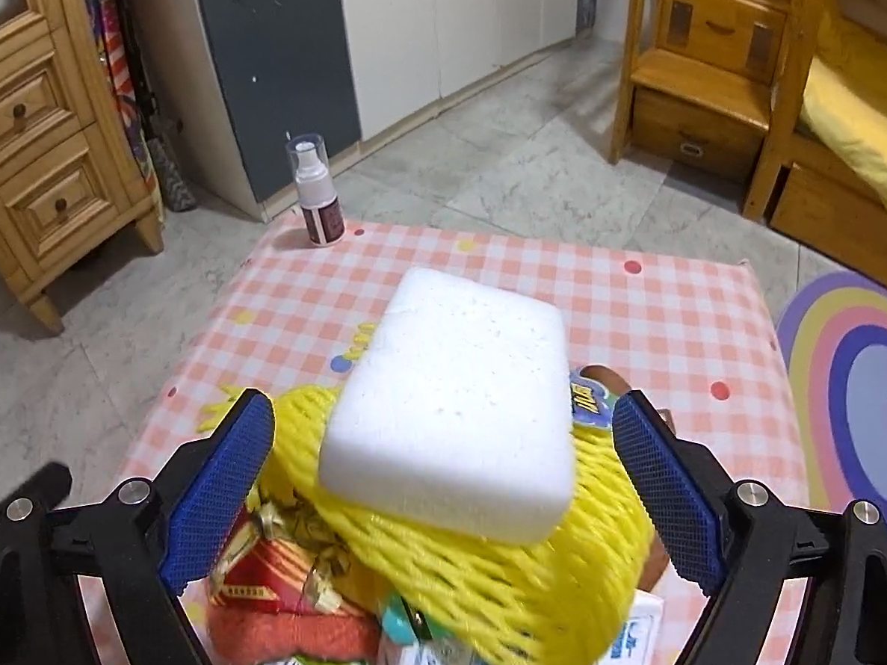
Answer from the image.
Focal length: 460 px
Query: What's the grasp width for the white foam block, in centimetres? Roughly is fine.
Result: It measures about 7 cm.
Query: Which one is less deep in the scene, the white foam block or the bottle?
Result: the white foam block
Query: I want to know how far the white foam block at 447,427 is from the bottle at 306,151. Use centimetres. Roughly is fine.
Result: 28 cm or so.
